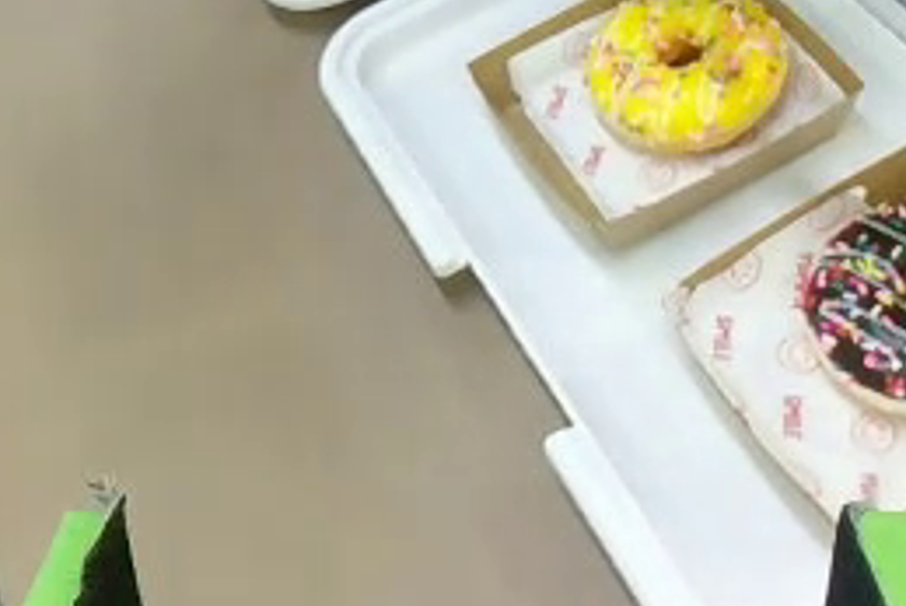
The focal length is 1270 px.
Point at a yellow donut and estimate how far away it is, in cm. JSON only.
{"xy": [690, 68], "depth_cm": 57.0}
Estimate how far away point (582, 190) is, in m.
0.562
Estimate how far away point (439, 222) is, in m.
0.561
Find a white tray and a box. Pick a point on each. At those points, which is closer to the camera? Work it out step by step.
White tray: at (715, 548), depth ~ 45.2 cm
Box: at (676, 183), depth ~ 56.3 cm
Compare the depths: 45.2 < 56.3
Answer: white tray
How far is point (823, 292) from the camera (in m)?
0.472
